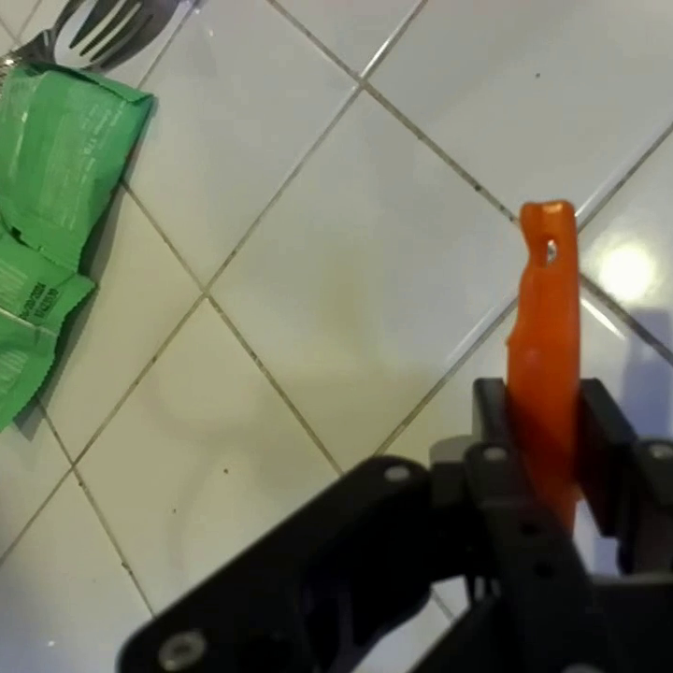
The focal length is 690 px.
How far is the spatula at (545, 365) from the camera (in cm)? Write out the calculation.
Physical size ≈ 1.6 cm
Opposite edges: (507, 365), (578, 365)
Size in pixels = 578 - 507 = 71 px
Distance = focal length · physical size / size in pixels = 690 · 1.6 / 71 = 15.5 cm
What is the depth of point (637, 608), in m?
0.09
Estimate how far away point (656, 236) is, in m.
0.22
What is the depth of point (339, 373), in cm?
26.8
